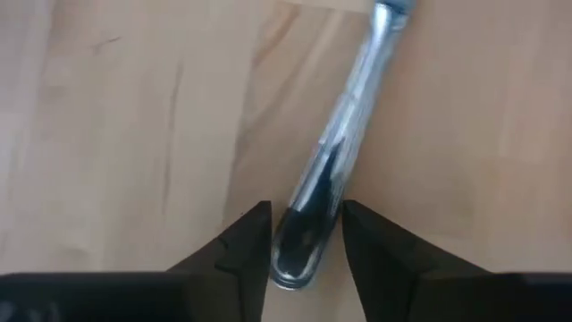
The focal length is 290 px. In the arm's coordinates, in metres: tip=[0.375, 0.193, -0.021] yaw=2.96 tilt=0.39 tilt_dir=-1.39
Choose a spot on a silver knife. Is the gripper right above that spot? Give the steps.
Silver knife: pixel (332, 170)
Spot straight below the gripper: (311, 212)
Error right in the picture ≈ 0.008 m
Error up in the picture ≈ 0.017 m
Picture right, in the arm's axes = (cos(yaw), sin(yaw)) = (cos(2.96), sin(2.96)) = (-0.984, 0.181)
Picture up, in the arm's axes = (-sin(yaw), cos(yaw)) = (-0.181, -0.984)
Move = error right × picture right + error up × picture up = 0.008 × (-0.984, 0.181) + 0.017 × (-0.181, -0.984) = (-0.011, -0.015) m
Target = tip + move = (0.375, 0.193) + (-0.011, -0.015) = (0.364, 0.178) m
Length of the move = √((-0.011)² + (-0.015)²) = 0.019 m
Lined up (within 0.02 m)? 0.019 < 0.02, so yes
